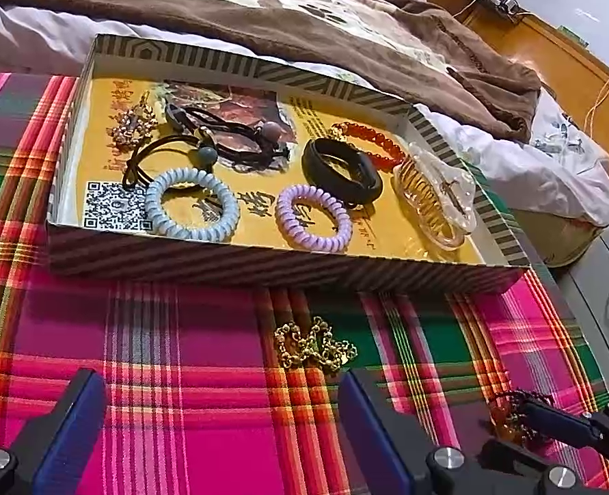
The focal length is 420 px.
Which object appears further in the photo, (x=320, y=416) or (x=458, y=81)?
(x=458, y=81)

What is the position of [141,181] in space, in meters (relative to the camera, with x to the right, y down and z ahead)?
(-0.093, -0.039, 0.228)

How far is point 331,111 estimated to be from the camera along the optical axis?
1.324ft

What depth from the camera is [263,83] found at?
1.211ft

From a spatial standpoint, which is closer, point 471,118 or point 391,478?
point 391,478

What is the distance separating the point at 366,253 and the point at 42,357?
0.198 m

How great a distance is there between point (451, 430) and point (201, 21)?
0.637 m

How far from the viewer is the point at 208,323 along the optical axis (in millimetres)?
189

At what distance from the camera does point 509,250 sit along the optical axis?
0.318m

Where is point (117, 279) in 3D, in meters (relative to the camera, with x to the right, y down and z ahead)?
(-0.087, 0.015, 0.183)

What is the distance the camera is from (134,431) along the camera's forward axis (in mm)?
141

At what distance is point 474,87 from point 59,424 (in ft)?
4.181

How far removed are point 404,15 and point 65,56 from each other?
4.843ft

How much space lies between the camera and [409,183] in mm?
328

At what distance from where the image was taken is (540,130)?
1.127m

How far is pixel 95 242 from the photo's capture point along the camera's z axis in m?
0.158

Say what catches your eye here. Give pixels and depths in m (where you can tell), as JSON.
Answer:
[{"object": "red bracelet", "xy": [373, 135]}, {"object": "lilac coil tie", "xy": [312, 219]}, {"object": "small gold chain", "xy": [314, 344]}, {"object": "striped tray", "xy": [285, 263], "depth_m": 0.202}, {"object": "light-blue coil tie", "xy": [192, 206]}, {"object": "black band", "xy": [342, 170]}]

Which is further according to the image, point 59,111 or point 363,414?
point 59,111
